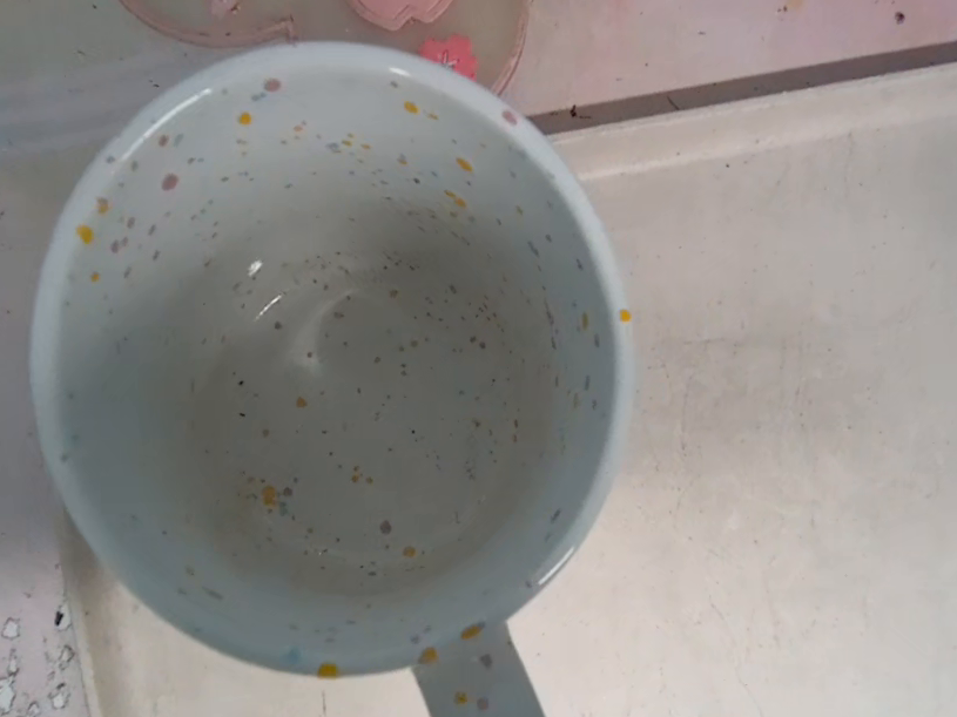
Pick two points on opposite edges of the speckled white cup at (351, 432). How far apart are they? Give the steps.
True span ≈ 8.7 cm
Edge pixels: (32, 386), (617, 472)
Apparent span = √((617 - 32)² + (472 - 386)²) = 591 px
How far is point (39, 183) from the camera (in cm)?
20.6
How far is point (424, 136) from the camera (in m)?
0.141
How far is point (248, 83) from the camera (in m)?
0.125
